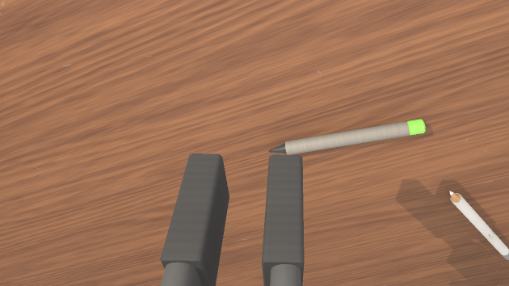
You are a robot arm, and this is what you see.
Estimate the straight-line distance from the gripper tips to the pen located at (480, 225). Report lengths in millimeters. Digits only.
279
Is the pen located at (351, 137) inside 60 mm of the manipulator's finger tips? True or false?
False
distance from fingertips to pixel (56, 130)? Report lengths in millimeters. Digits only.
184
